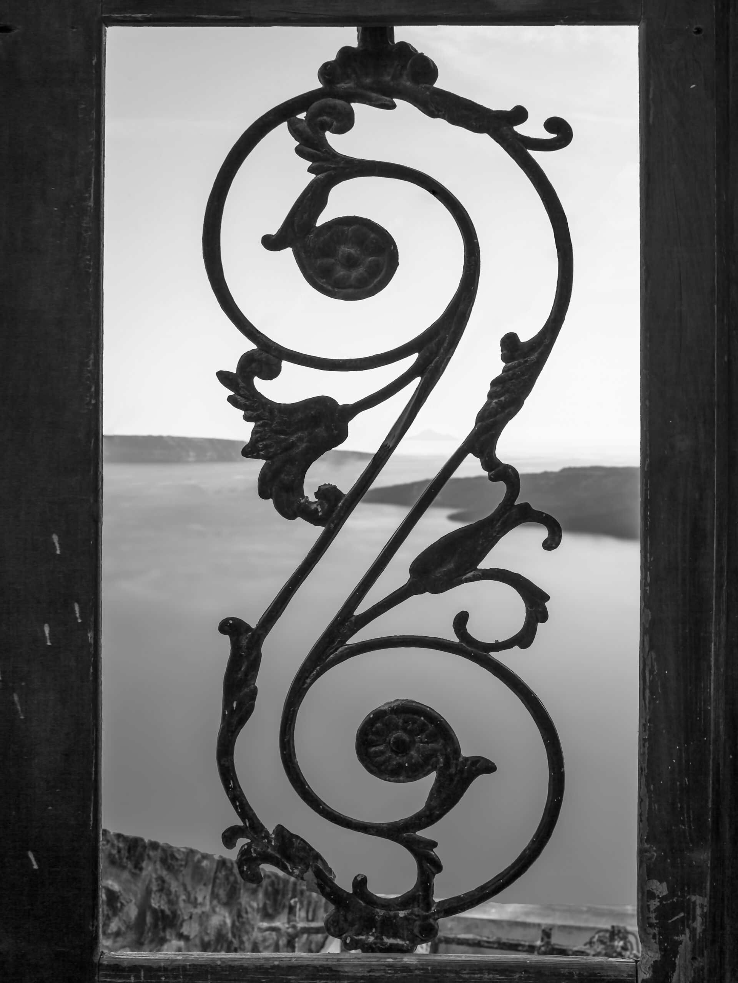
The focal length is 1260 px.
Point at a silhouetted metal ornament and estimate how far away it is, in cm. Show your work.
Position in the image: (327, 427)
Edges: (382, 27), (382, 950)
Span in the image = 950 − 27 = 923 px
Actual span ≈ 74.0 cm
Distance from the camera = focal length × actual span ÷ span in the image = 1260 × 74.0 ÷ 923 = 101.0 cm
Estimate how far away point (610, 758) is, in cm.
114.6
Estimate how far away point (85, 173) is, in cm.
100.0
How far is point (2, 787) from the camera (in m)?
1.001
